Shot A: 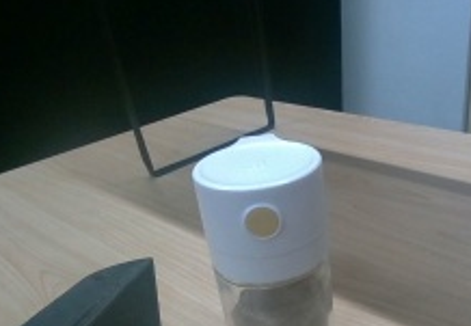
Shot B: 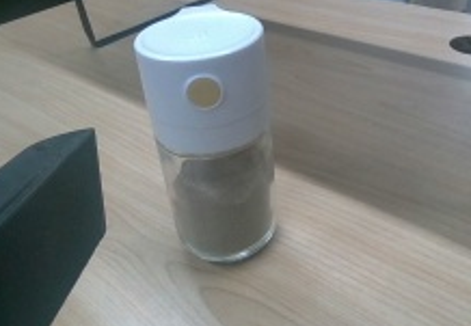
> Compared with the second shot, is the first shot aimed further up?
Yes
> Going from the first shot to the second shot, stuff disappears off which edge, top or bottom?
Top
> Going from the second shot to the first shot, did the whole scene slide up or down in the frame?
Down
